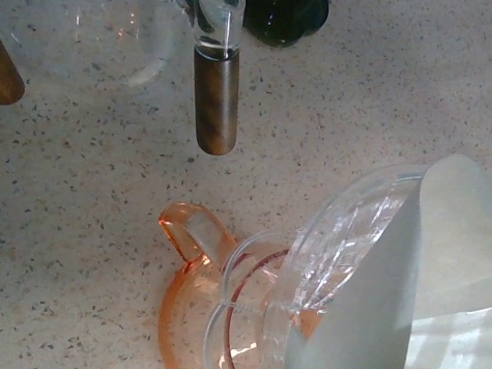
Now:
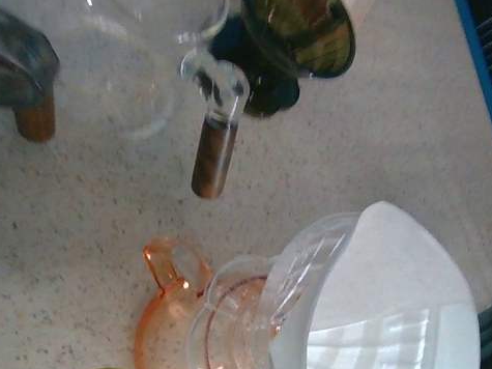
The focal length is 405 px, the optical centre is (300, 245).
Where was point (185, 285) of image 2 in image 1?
[206, 260]
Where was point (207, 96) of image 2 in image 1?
[193, 21]
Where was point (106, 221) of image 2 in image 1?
[104, 191]
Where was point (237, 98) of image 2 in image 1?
[230, 15]
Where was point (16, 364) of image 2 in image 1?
[19, 363]
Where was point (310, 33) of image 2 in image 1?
out of view
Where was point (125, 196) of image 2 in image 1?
[124, 159]
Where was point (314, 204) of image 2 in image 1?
[354, 148]
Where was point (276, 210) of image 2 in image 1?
[308, 160]
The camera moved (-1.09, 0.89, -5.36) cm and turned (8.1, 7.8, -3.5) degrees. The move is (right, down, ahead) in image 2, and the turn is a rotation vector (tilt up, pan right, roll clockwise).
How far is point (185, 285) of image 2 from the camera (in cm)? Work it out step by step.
Match in image 1: (206, 260)
Lens distortion: small
Corrected for the turn = (206, 260) rotated by (-8.1, -7.8, 3.5) degrees = (141, 312)
Shift in x = 141 − 185 = -44 px
Pixels from centre = 141 − 300 = -159 px
Depth = (focal length × move right − pixels from centre × move ahead) / shift = (405 × (-1.09) − (-159) × (-5.36)) / (-44) = (-441.45 − 852.24) / (-44) = -1293.69 / (-44) = 29.4 cm
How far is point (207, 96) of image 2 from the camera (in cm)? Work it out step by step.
Match in image 1: (193, 21)
Lens distortion: small
Corrected for the turn = (193, 21) rotated by (-8.1, -7.8, 3.5) degrees = (153, 76)
Shift in x = 153 − 207 = -54 px
Pixels from centre = 153 − 300 = -147 px
Depth = (focal length × move right − pixels from centre × move ahead) / shift = (405 × (-1.09) − (-147) × (-5.36)) / (-54) = (-441.45 − 787.92) / (-54) = -1229.37 / (-54) = 22.8 cm
